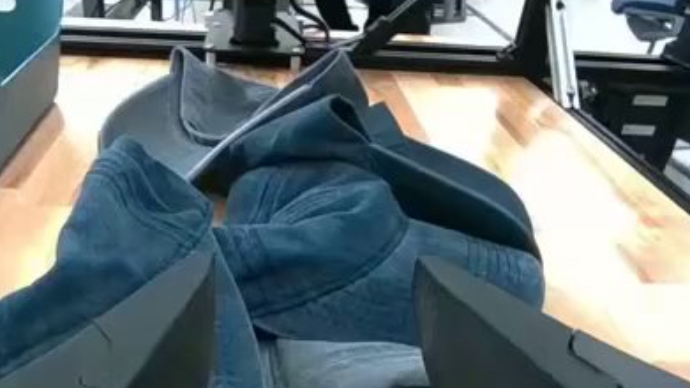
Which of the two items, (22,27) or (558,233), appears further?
(22,27)

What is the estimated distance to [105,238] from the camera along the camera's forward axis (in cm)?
23.0

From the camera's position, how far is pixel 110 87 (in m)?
0.612

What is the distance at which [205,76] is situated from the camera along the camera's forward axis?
0.555 meters

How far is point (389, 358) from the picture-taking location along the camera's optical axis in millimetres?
242

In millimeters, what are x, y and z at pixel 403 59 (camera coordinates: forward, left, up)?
(765, -74, 178)

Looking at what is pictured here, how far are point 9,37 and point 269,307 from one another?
493mm

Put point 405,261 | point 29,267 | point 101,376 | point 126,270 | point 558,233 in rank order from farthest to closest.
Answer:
point 558,233
point 29,267
point 405,261
point 126,270
point 101,376

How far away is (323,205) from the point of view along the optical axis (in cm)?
31.5

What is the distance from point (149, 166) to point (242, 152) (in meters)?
0.115

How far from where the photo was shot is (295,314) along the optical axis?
25.5 cm

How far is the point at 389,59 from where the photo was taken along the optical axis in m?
0.760

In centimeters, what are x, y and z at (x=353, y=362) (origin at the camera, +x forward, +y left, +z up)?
(23.9, -0.3, -7.0)

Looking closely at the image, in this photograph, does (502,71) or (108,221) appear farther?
(502,71)

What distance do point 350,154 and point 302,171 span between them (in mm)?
37

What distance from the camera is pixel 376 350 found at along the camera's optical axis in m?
0.246

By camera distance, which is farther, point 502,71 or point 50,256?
point 502,71

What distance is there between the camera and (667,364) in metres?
0.350

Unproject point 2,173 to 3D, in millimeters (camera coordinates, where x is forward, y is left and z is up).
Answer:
(432, 277, 16)

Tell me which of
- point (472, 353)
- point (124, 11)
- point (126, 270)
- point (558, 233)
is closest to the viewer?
point (472, 353)

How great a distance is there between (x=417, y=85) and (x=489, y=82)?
10.7 centimetres

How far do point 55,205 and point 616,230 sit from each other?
0.430m

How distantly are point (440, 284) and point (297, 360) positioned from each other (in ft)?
0.534
